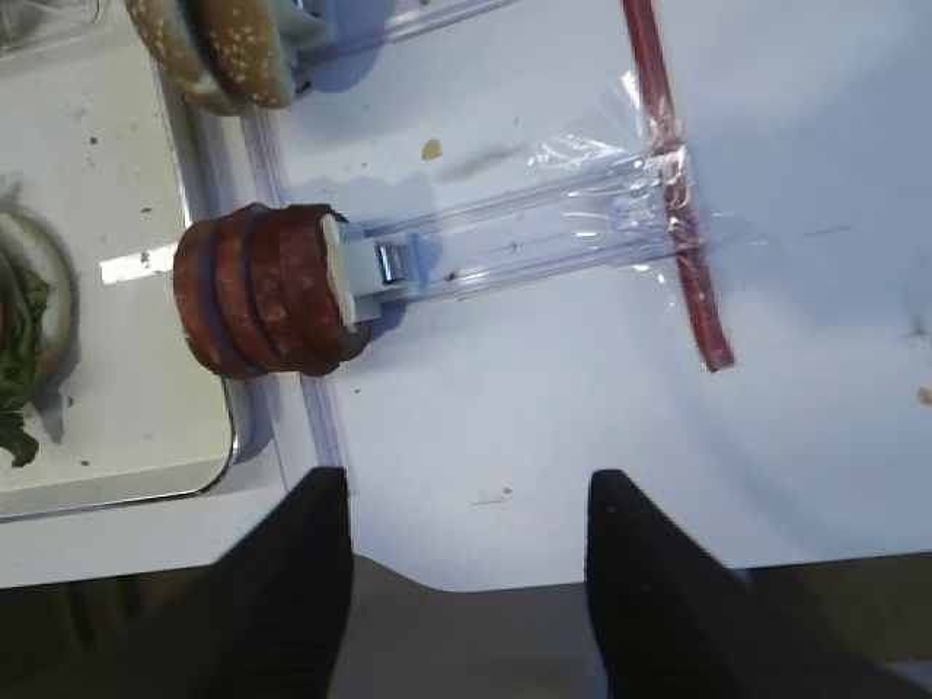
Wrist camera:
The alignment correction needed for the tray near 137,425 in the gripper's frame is 15.5 centimeters left and 9.9 centimeters down.
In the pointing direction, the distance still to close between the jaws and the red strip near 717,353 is 13.9 centimeters.
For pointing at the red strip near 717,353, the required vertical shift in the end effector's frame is down.
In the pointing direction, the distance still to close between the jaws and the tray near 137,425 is 19.3 centimeters.
